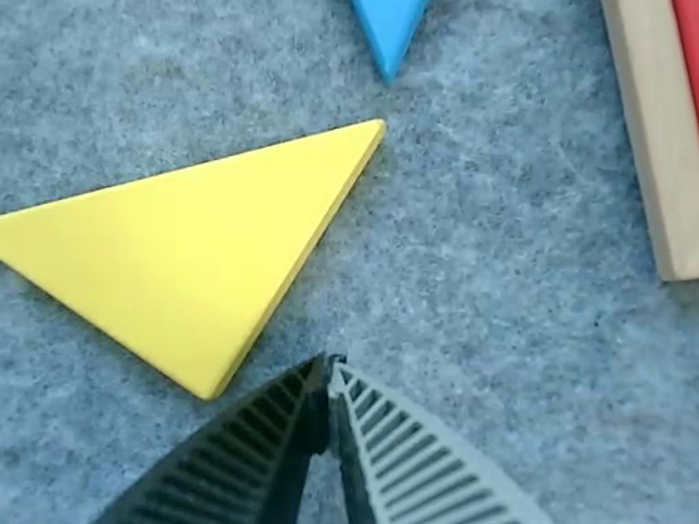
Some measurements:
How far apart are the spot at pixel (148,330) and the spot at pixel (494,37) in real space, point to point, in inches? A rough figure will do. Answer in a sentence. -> Taking depth into account, the spot at pixel (148,330) and the spot at pixel (494,37) are 4in apart.
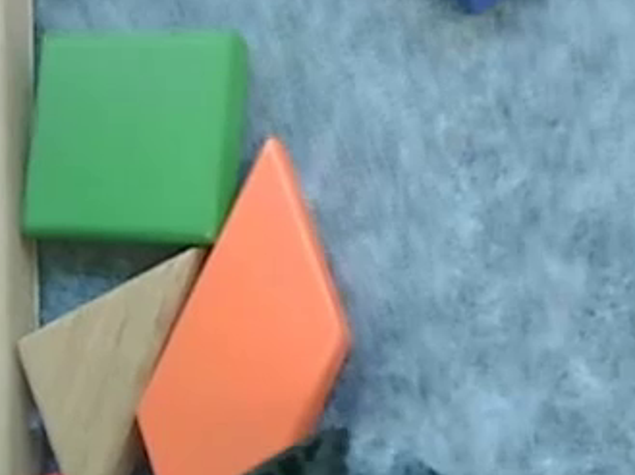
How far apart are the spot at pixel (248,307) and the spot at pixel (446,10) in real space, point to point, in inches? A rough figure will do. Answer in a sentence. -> Taking depth into account, the spot at pixel (248,307) and the spot at pixel (446,10) are 2in apart.
